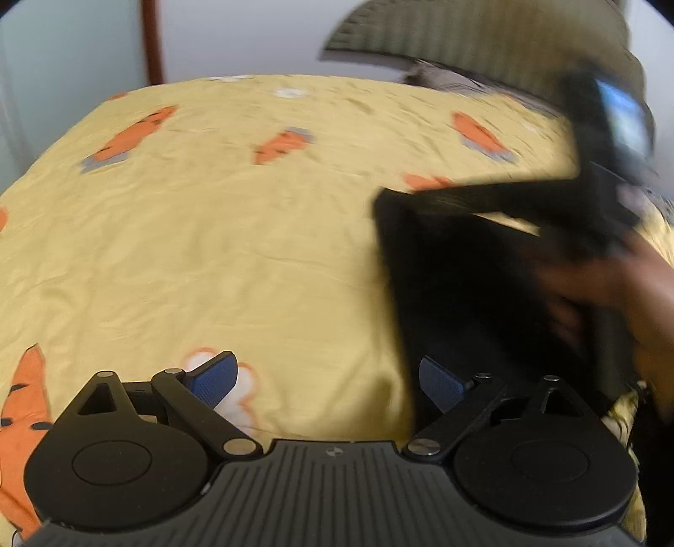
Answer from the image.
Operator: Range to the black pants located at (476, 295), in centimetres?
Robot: 20.7 cm
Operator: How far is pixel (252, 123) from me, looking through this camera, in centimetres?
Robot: 40.1 cm
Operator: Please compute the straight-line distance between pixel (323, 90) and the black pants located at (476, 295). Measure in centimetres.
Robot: 51.1 cm
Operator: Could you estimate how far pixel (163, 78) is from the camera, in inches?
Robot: 40.4 in
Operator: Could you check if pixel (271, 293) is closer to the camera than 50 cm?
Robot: yep
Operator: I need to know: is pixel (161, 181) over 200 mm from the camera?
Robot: yep
